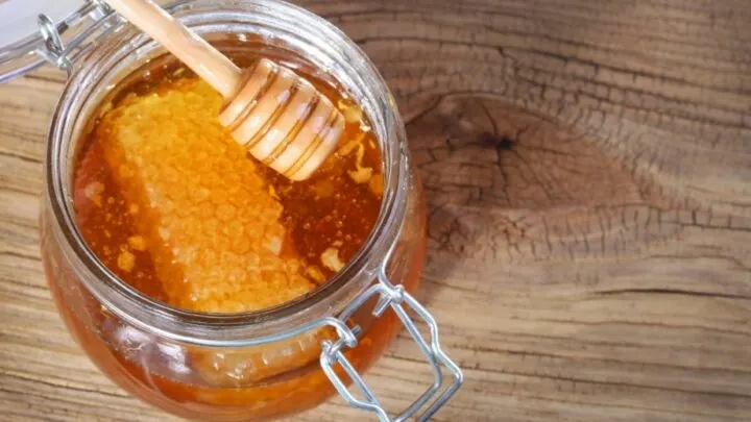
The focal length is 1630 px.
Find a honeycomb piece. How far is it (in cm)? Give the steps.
Position in the image: (200, 202)
Edges: (136, 96), (261, 306)
Apparent size = √((261 - 136)² + (306 - 96)²) = 244 px
Actual size ≈ 6.3 cm
Depth = focal length × actual size / apparent size = 1630 × 6.3 / 244 = 42.1 cm
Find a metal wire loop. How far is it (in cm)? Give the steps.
Position in the image: (427, 348)
Edges: (355, 299), (433, 414)
Apparent size = √((433 - 355)² + (414 - 299)²) = 139 px
Actual size ≈ 3.4 cm
Depth = focal length × actual size / apparent size = 1630 × 3.4 / 139 = 39.9 cm
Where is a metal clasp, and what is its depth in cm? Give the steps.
Position in the image: (52, 45)
Edges: (41, 15), (68, 75)
Apparent size = √((68 - 41)² + (75 - 15)²) = 66 px
Actual size ≈ 1.8 cm
Depth = focal length × actual size / apparent size = 1630 × 1.8 / 66 = 44.5 cm
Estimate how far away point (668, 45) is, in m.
0.496
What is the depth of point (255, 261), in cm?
41.0
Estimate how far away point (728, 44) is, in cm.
49.6
